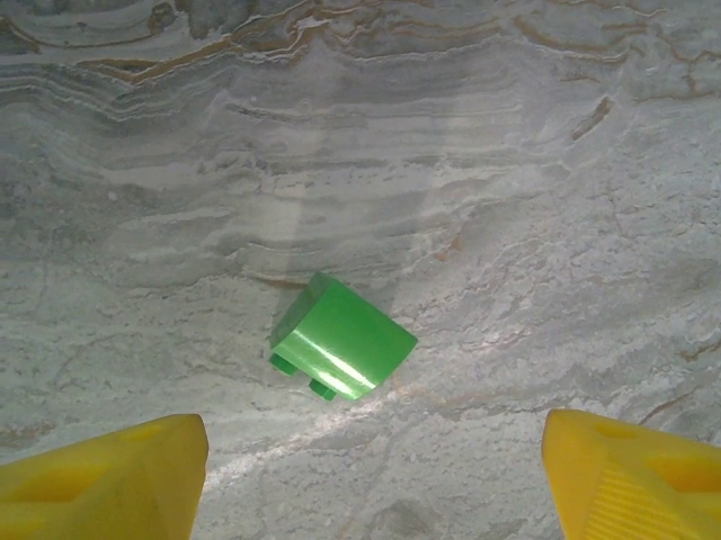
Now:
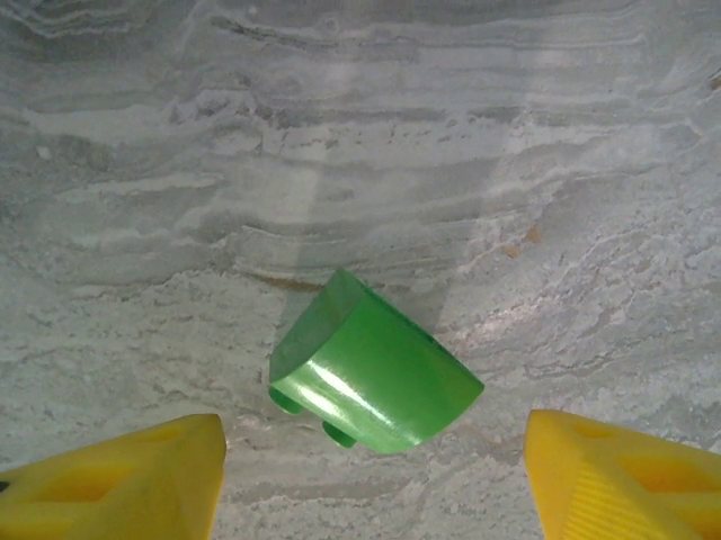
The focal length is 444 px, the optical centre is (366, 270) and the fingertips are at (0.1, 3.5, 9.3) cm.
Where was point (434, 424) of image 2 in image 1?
[386, 369]
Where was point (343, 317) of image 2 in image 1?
[317, 298]
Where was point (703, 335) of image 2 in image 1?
[592, 316]
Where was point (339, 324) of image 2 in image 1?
[315, 302]
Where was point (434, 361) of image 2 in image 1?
[383, 326]
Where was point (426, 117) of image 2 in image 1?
[374, 164]
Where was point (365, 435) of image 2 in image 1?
[339, 384]
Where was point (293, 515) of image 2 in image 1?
[289, 464]
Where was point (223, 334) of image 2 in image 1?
[235, 322]
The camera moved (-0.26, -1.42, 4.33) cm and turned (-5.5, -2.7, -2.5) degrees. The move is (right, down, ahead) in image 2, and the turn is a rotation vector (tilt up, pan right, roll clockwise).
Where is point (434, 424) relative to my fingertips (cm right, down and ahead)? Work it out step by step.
Same point in image 1: (386, 369)
Lens distortion: small
With the camera's turn undone = (386, 369) rotated by (5.5, 2.7, 2.5) degrees = (403, 327)
Shift in y = 327 − 424 = -97 px
Pixels from centre = 327 − 270 = 57 px
Depth = (focal length × move down − pixels from centre × move ahead) / shift = (444 × (-1.42) − 57 × 4.33) / (-97) = (-630.48 − 246.81) / (-97) = -877.29 / (-97) = 9.0 cm
Right of the camera = (x − centre x) × depth / focal length = (434 − 366) × 9.0 / 444 = 1.4 cm
Down from the camera = (y − centre y) × depth / focal length = (424 − 270) × 9.0 / 444 = 3.1 cm
Offset = (right, down, depth) − fingertips = (1.4, 3.1, 9.0) − (0.1, 3.5, 9.3) = (1.3, -0.4, -0.3) cm
Would closing now pinch that exact spot? yes
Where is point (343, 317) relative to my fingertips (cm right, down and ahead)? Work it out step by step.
Same point in image 1: (317, 298)
Lens distortion: small
With the camera's turn undone = (317, 298) rotated by (5.5, 2.7, 2.5) degrees = (338, 254)
Shift in y = 254 − 317 = -63 px
Pixels from centre = 254 − 270 = -16 px
Depth = (focal length × move down − pixels from centre × move ahead) / shift = (444 × (-1.42) − (-16) × 4.33) / (-63) = (-630.48 − (-69.28)) / (-63) = -561.2 / (-63) = 8.9 cm
Right of the camera = (x − centre x) × depth / focal length = (343 − 366) × 8.9 / 444 = -0.5 cm
Down from the camera = (y − centre y) × depth / focal length = (317 − 270) × 8.9 / 444 = 0.9 cm
Offset = (right, down, depth) − fingertips = (-0.5, 0.9, 8.9) − (0.1, 3.5, 9.3) = (-0.6, -2.6, -0.4) cm
Would closing now pinch that exact spot? no
